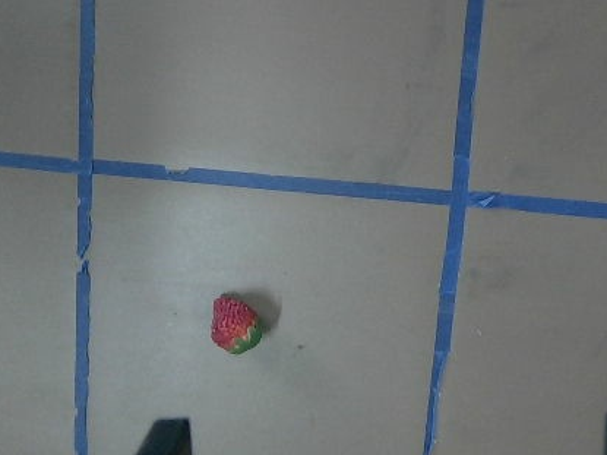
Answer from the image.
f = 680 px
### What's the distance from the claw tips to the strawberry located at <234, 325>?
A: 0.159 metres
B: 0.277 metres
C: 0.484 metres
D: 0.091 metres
B

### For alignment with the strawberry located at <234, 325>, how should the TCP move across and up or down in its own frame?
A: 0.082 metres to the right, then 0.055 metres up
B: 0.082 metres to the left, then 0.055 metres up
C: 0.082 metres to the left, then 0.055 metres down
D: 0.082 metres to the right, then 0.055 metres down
C

